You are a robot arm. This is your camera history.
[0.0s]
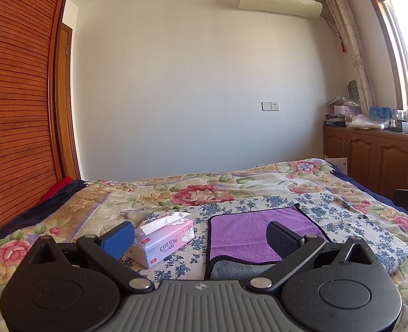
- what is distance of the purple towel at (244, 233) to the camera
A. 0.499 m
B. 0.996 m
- A
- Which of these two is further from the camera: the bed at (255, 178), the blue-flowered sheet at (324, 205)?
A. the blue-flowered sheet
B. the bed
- B
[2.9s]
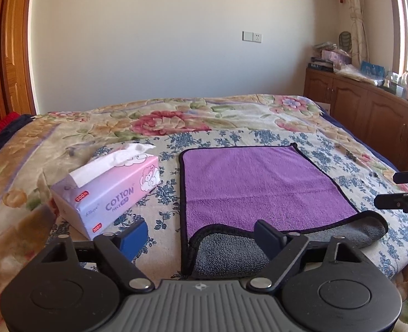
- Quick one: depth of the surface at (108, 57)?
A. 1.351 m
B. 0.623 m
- A
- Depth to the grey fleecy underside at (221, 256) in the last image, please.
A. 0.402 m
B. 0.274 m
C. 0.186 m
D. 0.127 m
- C
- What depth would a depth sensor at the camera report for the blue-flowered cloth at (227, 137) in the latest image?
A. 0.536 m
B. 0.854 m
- A
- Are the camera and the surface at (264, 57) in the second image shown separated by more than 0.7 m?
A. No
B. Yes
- B
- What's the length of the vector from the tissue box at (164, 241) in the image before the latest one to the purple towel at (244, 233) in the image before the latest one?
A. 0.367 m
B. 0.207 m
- B
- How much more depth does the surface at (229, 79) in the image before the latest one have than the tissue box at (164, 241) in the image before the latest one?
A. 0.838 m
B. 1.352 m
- B
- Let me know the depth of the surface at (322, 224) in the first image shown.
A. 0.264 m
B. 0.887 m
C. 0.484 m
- C
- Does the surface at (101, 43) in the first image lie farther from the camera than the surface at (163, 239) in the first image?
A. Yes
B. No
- A
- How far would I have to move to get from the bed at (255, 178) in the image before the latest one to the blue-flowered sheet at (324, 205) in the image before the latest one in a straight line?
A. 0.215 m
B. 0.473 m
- B
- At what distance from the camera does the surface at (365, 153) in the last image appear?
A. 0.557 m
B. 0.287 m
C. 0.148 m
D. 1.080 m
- A
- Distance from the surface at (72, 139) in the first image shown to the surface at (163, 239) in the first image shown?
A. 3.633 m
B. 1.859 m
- B
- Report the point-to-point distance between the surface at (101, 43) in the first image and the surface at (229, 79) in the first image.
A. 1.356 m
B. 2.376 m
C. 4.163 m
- A
